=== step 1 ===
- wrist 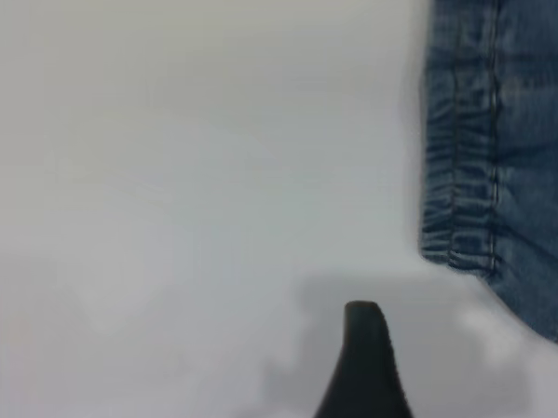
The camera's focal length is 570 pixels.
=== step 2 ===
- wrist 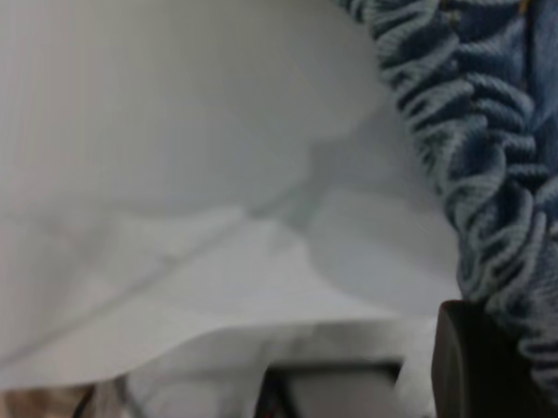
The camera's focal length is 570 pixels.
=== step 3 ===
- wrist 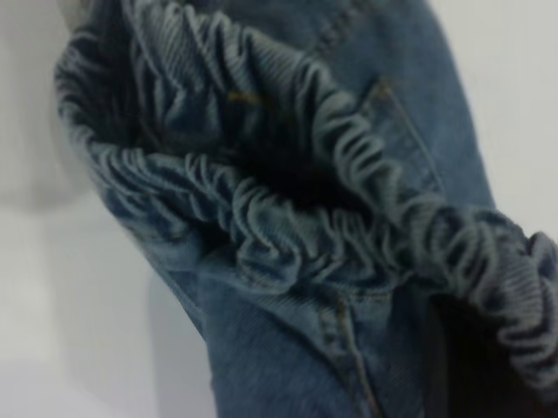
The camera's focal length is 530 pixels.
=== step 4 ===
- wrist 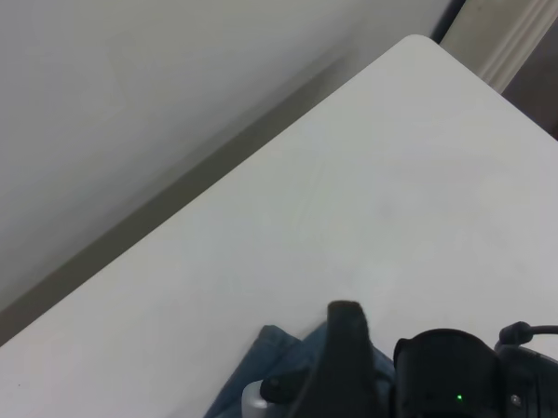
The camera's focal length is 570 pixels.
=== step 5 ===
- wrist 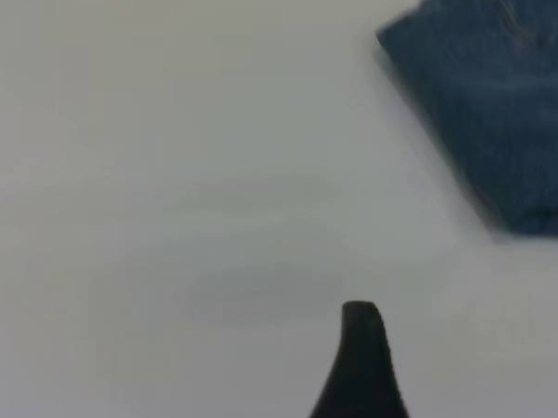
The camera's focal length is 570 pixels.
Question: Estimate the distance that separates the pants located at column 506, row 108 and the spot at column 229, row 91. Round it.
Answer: 9 inches

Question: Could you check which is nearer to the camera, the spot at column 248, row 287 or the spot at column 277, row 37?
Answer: the spot at column 248, row 287

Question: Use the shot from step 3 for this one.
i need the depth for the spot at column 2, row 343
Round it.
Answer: 7 inches

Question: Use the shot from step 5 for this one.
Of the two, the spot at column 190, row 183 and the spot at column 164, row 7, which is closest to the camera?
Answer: the spot at column 190, row 183

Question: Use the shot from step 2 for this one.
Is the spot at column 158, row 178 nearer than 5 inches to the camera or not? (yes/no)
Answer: no

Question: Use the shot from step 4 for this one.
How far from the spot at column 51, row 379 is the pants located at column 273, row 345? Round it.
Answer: 7 inches

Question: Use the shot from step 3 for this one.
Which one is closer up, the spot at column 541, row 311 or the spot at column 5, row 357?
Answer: the spot at column 541, row 311

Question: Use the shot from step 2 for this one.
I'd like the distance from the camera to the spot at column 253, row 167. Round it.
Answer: 9 inches

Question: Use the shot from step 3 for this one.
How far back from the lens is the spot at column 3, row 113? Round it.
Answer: 6 inches

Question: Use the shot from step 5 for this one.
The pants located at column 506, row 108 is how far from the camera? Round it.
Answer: 18 inches

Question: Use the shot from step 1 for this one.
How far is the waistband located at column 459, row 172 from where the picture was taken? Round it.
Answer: 14 inches

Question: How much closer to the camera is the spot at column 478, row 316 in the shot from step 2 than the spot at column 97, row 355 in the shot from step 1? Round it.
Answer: 10 inches

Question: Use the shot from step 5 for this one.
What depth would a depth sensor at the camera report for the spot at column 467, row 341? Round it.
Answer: 16 inches

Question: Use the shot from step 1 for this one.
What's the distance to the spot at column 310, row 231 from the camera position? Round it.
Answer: 14 inches

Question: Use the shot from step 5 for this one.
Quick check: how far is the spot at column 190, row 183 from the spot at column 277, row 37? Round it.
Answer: 7 inches

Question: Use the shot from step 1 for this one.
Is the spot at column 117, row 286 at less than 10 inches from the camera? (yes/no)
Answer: no

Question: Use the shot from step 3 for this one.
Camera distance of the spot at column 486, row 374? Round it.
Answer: 4 inches

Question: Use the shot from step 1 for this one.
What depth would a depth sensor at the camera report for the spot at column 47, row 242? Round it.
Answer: 16 inches

